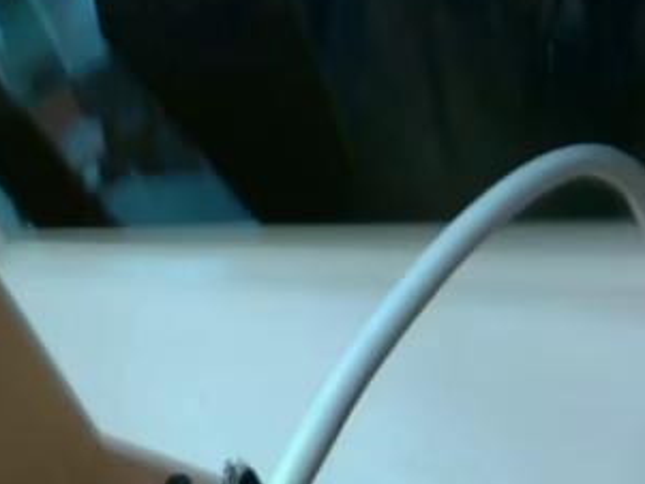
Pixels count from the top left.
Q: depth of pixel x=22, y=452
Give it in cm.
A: 99.0
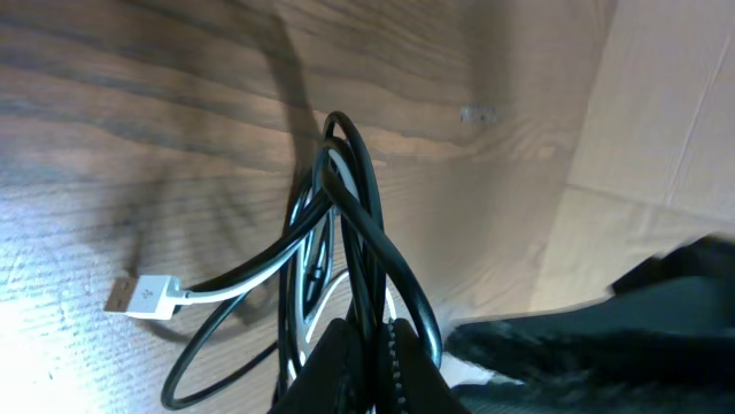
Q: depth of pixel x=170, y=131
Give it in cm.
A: 14.5
